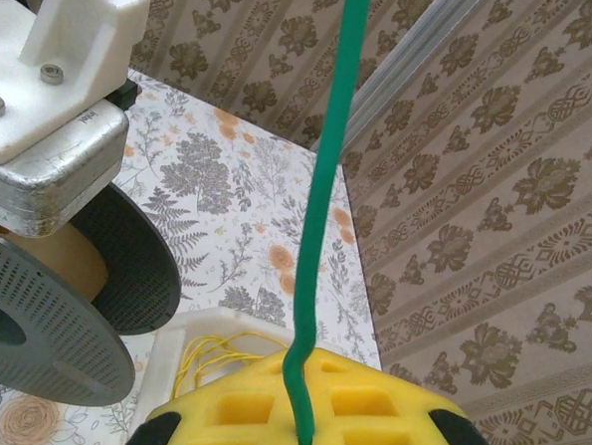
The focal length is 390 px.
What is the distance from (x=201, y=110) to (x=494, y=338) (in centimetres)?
53.6

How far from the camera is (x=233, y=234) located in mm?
526

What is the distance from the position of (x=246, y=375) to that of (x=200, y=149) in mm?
545

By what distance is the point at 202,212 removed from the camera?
518 mm

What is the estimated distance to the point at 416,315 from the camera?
1.693 feet

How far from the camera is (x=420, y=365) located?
0.485 metres

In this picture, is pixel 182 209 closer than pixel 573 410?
No

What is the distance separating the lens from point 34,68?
0.347 ft

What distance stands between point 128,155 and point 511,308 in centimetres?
49.1

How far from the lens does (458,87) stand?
0.577 m

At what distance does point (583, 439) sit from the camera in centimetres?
32.3

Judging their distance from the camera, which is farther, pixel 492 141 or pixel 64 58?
pixel 492 141

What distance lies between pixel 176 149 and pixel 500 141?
17.18 inches

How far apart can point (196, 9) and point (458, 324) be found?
59.9 cm

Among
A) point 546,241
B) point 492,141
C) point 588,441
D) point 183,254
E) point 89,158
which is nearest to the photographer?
point 89,158

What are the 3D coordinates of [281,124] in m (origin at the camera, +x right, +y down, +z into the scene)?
(-0.031, -0.199, 0.794)

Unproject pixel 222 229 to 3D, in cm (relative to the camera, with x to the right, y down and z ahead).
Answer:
(-9.8, 0.9, 52.0)

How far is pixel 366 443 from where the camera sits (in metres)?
0.059

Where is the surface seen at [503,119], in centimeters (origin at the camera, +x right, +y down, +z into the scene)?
(26.6, -13.1, 49.0)

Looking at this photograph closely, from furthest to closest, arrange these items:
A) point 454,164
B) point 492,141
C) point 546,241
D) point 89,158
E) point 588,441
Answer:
point 454,164, point 492,141, point 546,241, point 588,441, point 89,158

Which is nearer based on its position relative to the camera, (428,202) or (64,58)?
(64,58)

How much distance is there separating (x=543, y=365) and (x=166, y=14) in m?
0.693

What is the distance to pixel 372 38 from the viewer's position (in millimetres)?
664
